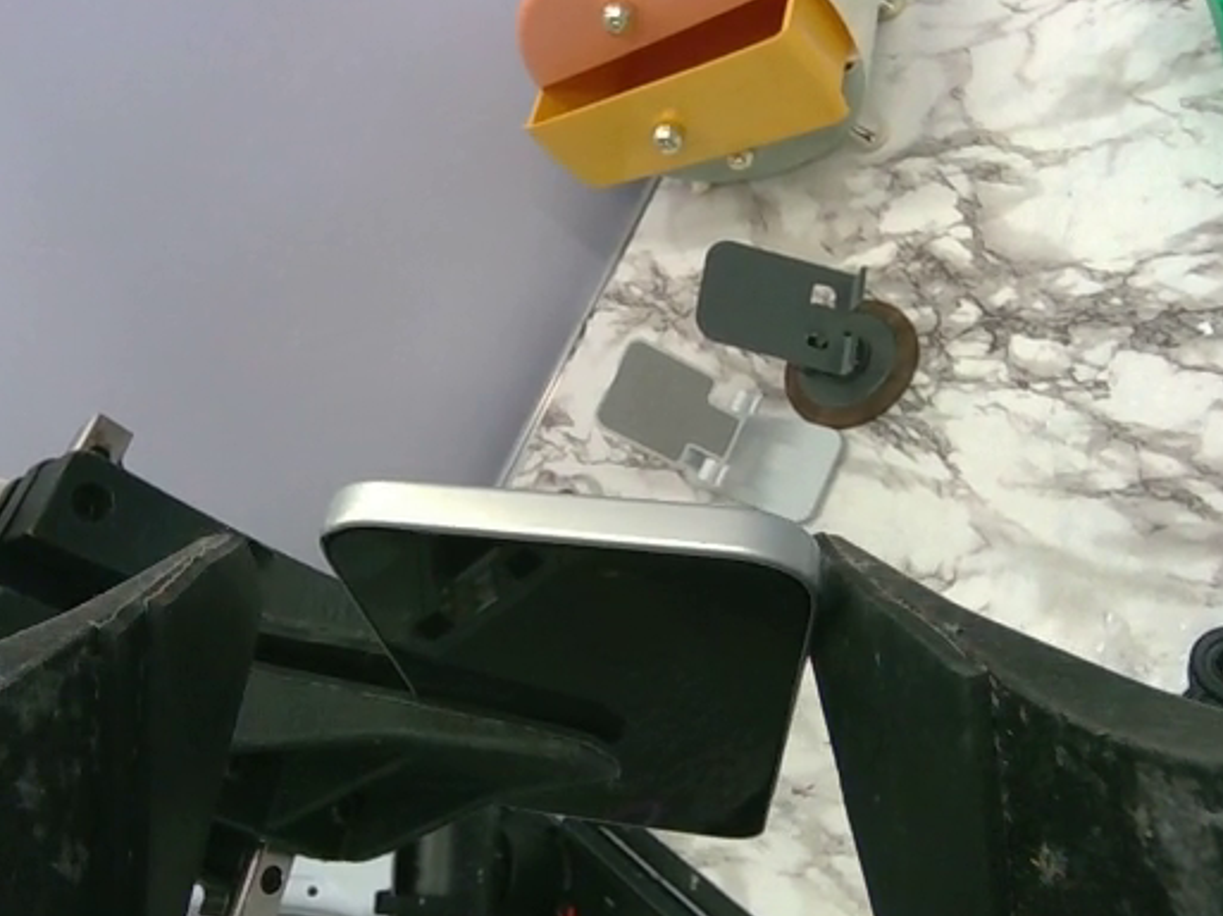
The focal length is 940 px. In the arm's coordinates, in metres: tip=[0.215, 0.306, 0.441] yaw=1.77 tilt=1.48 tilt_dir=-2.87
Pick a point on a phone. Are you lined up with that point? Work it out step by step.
Phone: at (644, 628)
Where the gripper would land if it went straight down: (523, 561)
Gap right in the picture ≈ 0.017 m
Gap up in the picture ≈ -0.013 m
Picture right, in the arm's axes = (cos(yaw), sin(yaw)) = (cos(1.77), sin(1.77)) = (-0.198, 0.980)
Picture up, in the arm's axes = (-sin(yaw), cos(yaw)) = (-0.980, -0.198)
Move = gap right × picture right + gap up × picture up = 0.017 × (-0.198, 0.980) + (-0.013) × (-0.980, -0.198) = (0.009, 0.019) m
Goal = tip + move = (0.215, 0.306) + (0.009, 0.019) = (0.224, 0.325) m
Length of the move = √(0.009² + 0.019²) = 0.021 m
Lined up (within 0.02 m)? 0.021 ≥ 0.02, so no
